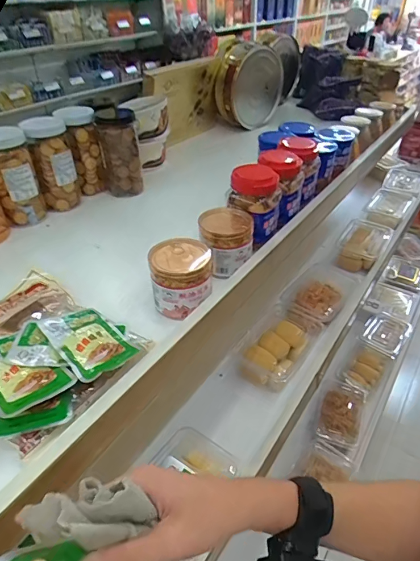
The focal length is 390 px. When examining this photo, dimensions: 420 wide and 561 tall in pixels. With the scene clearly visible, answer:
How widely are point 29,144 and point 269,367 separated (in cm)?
72.5

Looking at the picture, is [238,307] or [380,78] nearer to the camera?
[238,307]

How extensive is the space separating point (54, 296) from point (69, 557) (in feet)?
1.442

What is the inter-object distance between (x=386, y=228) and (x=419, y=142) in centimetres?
143.4

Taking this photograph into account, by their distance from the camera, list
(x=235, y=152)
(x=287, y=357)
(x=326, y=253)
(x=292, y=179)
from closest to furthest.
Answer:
(x=292, y=179) → (x=287, y=357) → (x=326, y=253) → (x=235, y=152)

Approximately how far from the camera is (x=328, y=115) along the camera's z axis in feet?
5.032

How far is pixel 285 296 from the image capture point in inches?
39.21

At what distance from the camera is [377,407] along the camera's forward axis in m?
1.281

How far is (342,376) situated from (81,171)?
0.990 meters

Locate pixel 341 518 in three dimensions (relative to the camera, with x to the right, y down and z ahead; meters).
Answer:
(0.122, 0.221, 0.358)

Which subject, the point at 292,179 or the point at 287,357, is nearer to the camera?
the point at 292,179

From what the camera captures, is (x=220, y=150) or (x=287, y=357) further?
(x=220, y=150)

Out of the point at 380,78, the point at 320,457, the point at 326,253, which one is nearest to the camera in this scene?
the point at 320,457

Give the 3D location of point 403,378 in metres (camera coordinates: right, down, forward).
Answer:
(0.981, 0.497, 1.939)

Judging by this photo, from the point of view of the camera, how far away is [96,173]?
1013 millimetres

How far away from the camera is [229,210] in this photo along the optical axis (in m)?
0.751

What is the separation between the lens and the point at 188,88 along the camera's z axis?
1307mm

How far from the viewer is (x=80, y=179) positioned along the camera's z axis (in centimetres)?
100.3

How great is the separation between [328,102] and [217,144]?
1.696ft

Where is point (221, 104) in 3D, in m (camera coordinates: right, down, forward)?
(0.043, -0.652, 1.448)

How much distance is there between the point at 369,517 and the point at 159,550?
0.205 meters

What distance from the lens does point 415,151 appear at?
229.8 cm

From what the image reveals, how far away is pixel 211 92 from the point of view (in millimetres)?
1454
